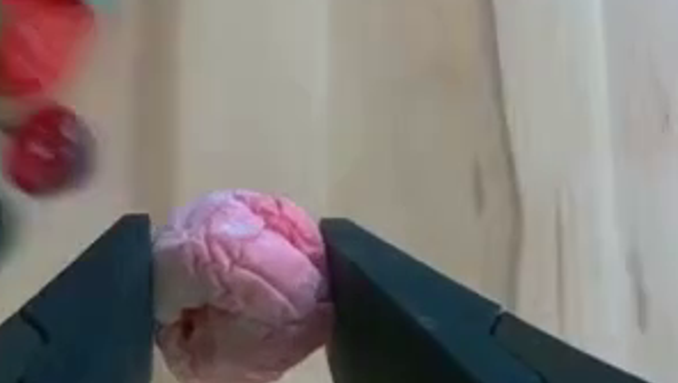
the point at x=498, y=322 z distance from camera:
0.08m
the point at x=56, y=191/the point at x=259, y=363 closer to camera:
The point at x=259, y=363
the point at x=537, y=191 depth:
0.25m
